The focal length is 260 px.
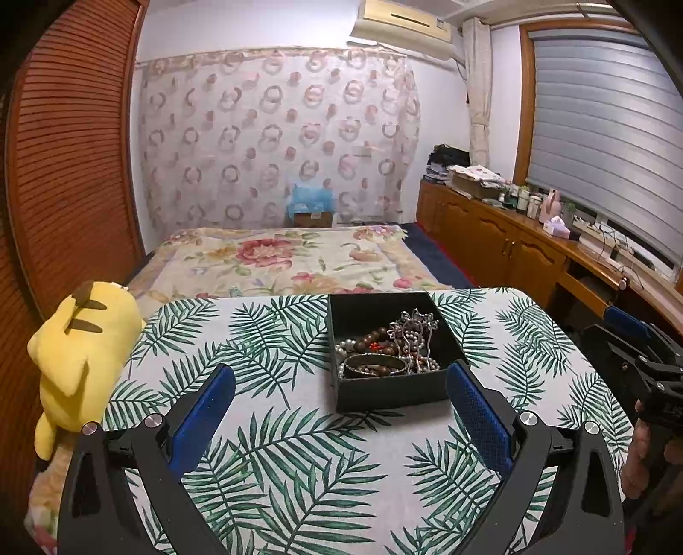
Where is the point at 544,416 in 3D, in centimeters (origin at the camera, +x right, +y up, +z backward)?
(24.5, -15.0, -21.7)

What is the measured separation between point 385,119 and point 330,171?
642mm

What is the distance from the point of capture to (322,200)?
200.6 centimetres

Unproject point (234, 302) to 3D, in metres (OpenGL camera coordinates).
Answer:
(-0.162, -0.017, -0.376)

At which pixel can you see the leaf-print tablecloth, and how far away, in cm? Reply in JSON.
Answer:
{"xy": [299, 461], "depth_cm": 19.2}

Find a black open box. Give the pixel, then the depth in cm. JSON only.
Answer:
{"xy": [386, 390], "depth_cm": 22.2}

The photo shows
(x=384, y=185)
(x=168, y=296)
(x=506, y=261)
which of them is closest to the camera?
(x=168, y=296)

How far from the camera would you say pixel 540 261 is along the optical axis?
109.7 centimetres

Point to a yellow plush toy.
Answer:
(80,354)

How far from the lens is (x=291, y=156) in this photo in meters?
1.84

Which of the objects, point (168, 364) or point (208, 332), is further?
point (208, 332)

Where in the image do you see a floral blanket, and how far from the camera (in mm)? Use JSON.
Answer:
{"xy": [277, 260], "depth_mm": 1119}

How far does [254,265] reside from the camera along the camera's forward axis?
1064 mm

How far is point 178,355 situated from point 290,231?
3.815 feet

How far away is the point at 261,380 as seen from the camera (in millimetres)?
264

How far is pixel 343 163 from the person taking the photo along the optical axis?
1.95 meters

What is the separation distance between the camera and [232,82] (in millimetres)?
1378

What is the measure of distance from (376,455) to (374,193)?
2.15 m

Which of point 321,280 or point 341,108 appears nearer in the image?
point 321,280

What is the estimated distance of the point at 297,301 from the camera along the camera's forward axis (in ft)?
1.26

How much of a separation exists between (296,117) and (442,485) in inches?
85.17
